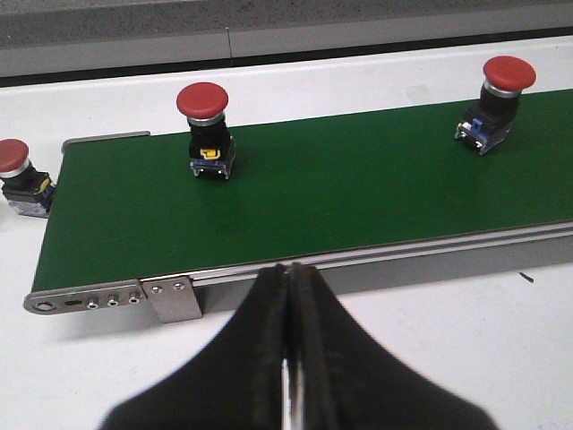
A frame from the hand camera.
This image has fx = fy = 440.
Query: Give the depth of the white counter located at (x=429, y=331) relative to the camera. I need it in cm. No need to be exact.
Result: Around 36 centimeters.
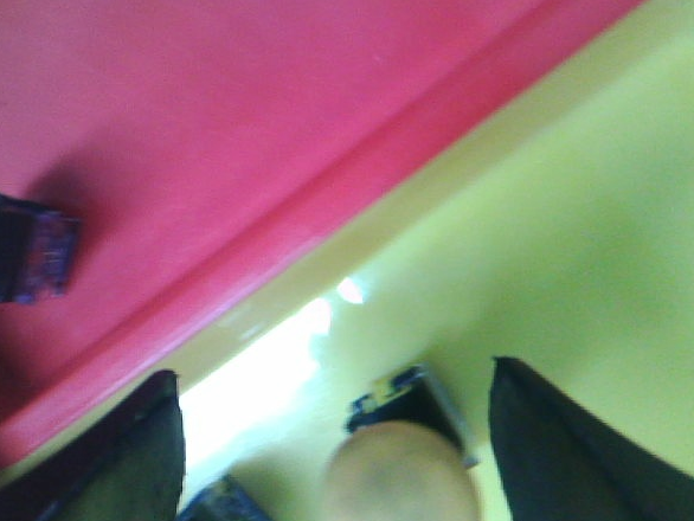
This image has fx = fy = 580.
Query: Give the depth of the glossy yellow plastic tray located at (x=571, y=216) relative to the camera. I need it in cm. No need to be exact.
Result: Around 20 centimeters.
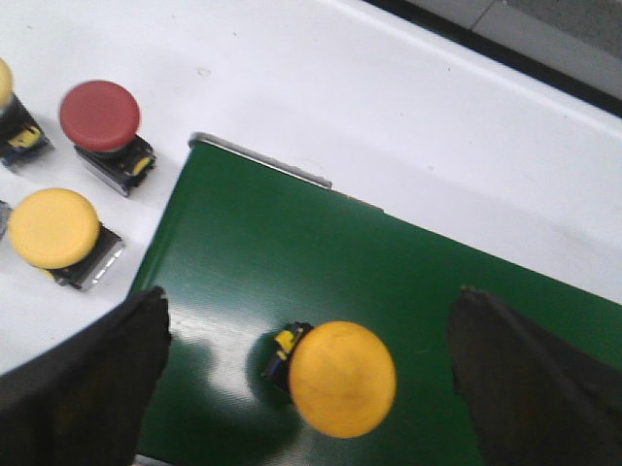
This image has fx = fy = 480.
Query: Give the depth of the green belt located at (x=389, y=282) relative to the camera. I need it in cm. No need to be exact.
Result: Around 26 centimeters.
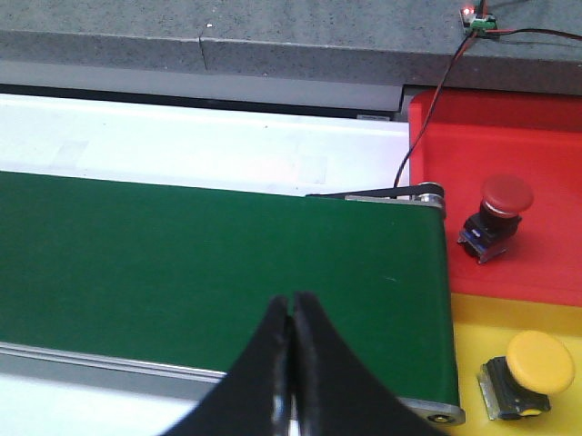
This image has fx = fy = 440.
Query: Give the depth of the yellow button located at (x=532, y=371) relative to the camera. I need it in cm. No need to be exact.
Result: Around 26 centimeters.
